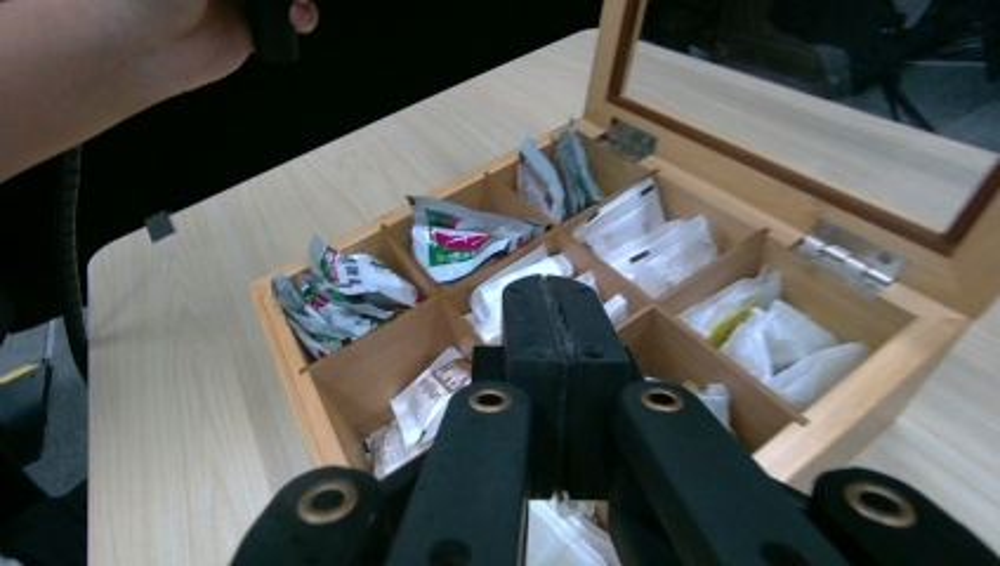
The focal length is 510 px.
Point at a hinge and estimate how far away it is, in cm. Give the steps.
Pixel: (836, 248)
Endpoints: (839, 276), (858, 235)
Size in pixels = sqrt((858 - 839)**2 + (276 - 235)**2) = 45 px
Real size ~ 1.9 cm
Distance from the camera = focal length * real size / size in pixels = 510 * 1.9 / 45 = 21.5 cm
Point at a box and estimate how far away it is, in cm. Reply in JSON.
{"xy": [843, 199], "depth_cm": 21.8}
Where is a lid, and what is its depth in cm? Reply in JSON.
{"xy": [744, 90], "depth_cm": 46.9}
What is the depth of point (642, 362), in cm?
23.4
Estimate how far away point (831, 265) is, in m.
0.219
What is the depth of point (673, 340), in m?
0.213
